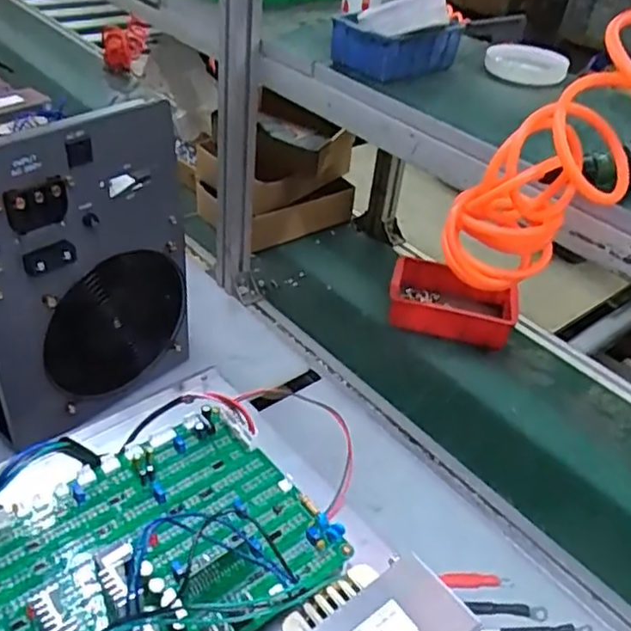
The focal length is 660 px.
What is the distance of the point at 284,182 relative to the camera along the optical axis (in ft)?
3.637

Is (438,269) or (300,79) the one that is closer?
(300,79)

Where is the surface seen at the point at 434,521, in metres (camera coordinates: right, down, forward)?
(0.139, 0.241, 0.778)

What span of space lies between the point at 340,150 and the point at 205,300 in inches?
14.66

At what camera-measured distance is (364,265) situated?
46.49 inches

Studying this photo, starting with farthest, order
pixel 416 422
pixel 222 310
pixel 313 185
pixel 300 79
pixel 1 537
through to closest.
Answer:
pixel 313 185
pixel 222 310
pixel 416 422
pixel 300 79
pixel 1 537

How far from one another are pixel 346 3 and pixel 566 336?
0.613 metres

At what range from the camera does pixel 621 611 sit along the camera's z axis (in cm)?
71.3

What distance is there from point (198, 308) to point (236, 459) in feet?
1.757

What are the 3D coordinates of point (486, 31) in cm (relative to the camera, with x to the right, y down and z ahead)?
(31.5, -52.5, 122.7)

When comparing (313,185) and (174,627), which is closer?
(174,627)

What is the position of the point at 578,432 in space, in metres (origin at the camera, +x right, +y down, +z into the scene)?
(0.358, 0.160, 0.904)

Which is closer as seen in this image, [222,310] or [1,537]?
[1,537]

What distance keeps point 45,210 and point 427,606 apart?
49.4 cm

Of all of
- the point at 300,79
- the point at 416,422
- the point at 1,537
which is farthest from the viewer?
the point at 416,422

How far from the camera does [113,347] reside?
800 mm

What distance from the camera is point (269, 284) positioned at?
3.551ft

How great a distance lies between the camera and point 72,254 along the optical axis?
2.189ft

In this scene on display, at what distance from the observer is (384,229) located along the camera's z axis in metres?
1.197

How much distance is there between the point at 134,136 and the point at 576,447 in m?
0.670

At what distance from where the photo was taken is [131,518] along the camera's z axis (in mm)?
440

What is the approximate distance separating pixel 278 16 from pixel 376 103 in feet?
0.964

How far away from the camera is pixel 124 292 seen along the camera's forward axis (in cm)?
76.8
